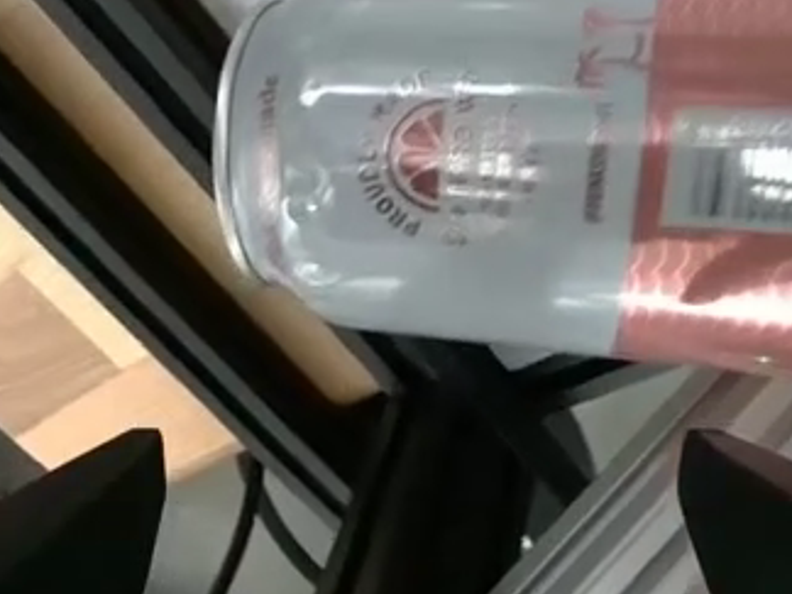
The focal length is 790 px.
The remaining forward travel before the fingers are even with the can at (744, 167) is 0.4 inches.
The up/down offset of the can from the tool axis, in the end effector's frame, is 1.5 inches up.
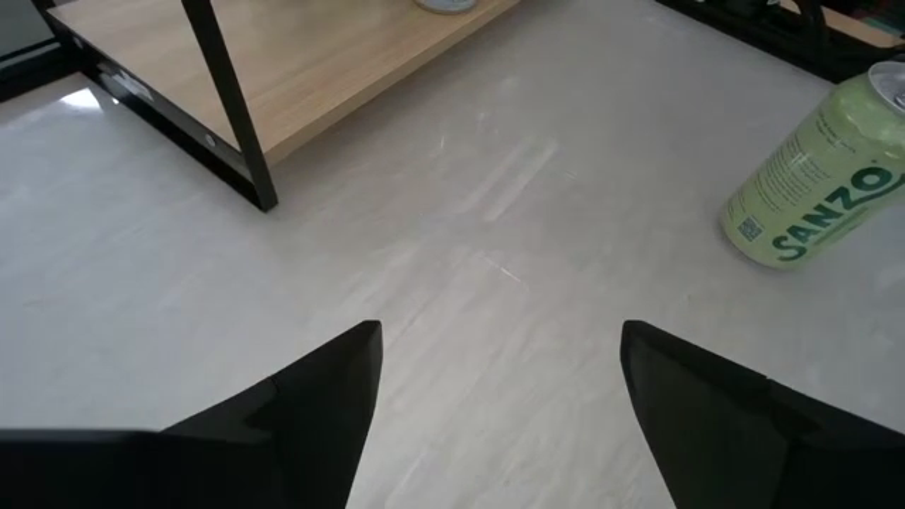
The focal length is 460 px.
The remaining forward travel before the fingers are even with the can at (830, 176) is 5.9 inches.
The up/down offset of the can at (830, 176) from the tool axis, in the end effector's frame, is 0.5 inches up.
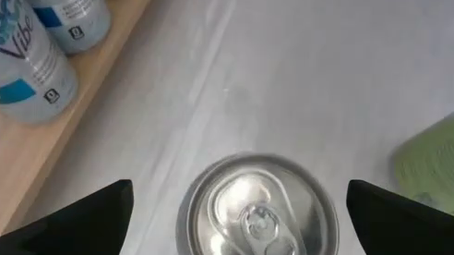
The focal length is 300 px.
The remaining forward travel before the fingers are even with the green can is 2.6 inches.
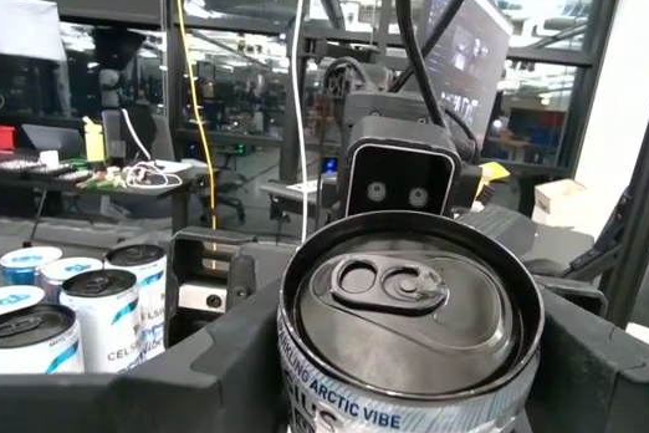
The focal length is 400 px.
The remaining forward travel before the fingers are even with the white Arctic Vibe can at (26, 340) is 4.5 inches.
